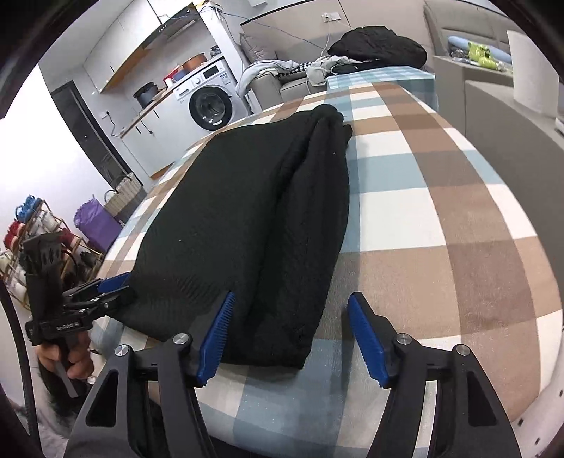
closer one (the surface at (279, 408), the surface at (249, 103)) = surface at (279, 408)
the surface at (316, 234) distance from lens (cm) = 15.2
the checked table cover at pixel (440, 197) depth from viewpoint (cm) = 15.2
